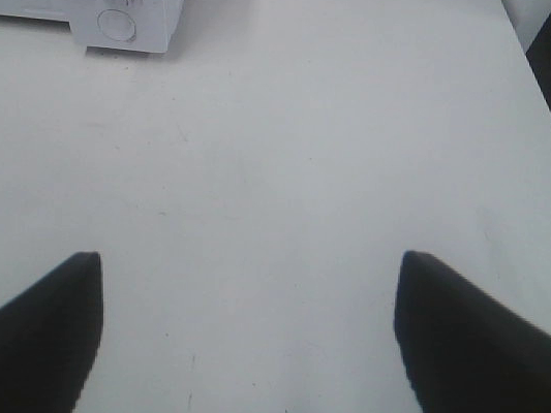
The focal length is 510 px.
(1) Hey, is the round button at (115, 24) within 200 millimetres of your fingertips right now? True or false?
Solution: False
